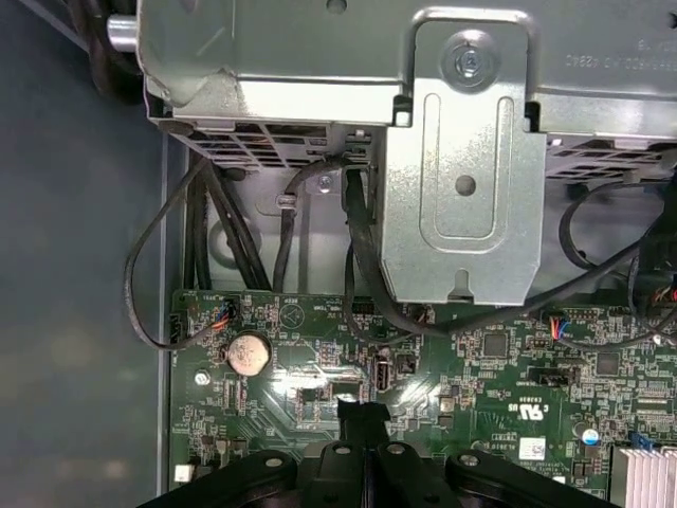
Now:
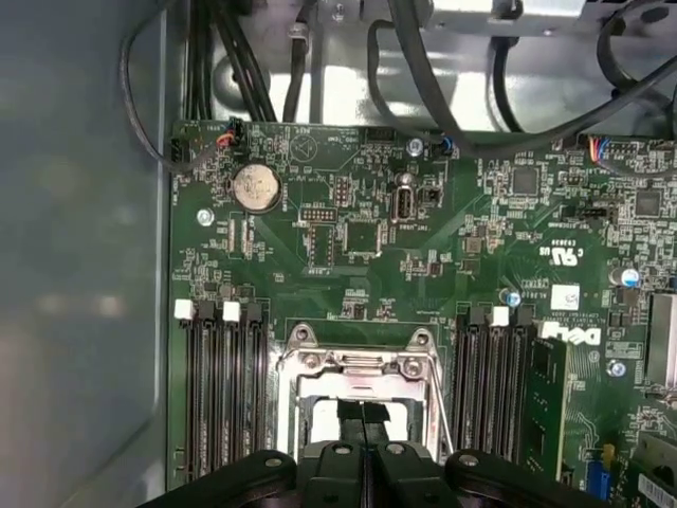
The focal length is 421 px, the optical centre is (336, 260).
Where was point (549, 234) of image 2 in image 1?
[517, 392]
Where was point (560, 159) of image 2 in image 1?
[527, 324]
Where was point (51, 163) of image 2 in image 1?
[67, 420]
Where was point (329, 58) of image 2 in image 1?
[316, 223]
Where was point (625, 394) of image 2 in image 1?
out of view
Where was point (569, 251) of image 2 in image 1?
[535, 407]
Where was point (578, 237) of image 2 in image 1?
[543, 394]
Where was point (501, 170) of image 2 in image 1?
[473, 335]
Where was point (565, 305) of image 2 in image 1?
[532, 455]
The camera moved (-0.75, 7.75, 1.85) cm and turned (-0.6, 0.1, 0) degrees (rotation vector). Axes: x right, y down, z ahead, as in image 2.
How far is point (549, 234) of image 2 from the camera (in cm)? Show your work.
Same point in image 1: (517, 392)
Lens distortion: small
Corrected for the turn = (517, 392) rotated by (0.6, -0.1, 0) degrees = (516, 387)
Parallax in y = 387 - 234 = 153 px
Pixels from centre = 387 - 260 = 127 px
Depth = (focal length · move down - pixels from centre · move ahead) / parallax = (421 · 7.75 - 127 · 1.85) / 153 = (3262.75 - 234.95) / 153 = 3027.8 / 153 = 19.8 cm
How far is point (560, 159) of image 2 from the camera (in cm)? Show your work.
Same point in image 1: (527, 324)
Lens distortion: small
Corrected for the turn = (527, 324) rotated by (0.6, -0.1, 0) degrees = (526, 319)
Parallax in y = 319 - 159 = 160 px
Pixels from centre = 319 - 260 = 59 px
Depth = (focal length · move down - pixels from centre · move ahead) / parallax = (421 · 7.75 - 59 · 1.85) / 160 = (3262.75 - 109.15) / 160 = 3153.6 / 160 = 19.7 cm
